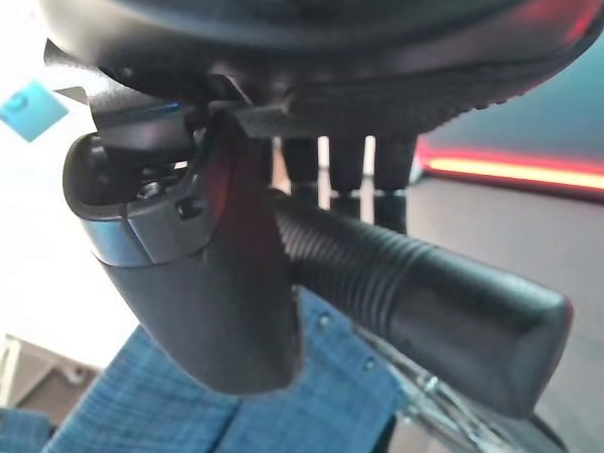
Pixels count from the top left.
The range from the camera to the point at (442, 343) is 6.2 centimeters.
The point at (396, 258) has a depth from the camera of 7.3 centimeters.
The depth of the point at (262, 119) is 7.7 centimeters.
Relative to the camera, the point at (260, 174) sits at a depth of 7.5 centimeters.
Measured point to point, the point at (396, 258) and the point at (260, 174) are 3.9 centimeters apart.
Judging by eye, the point at (350, 108) is 6.2 centimeters from the camera.
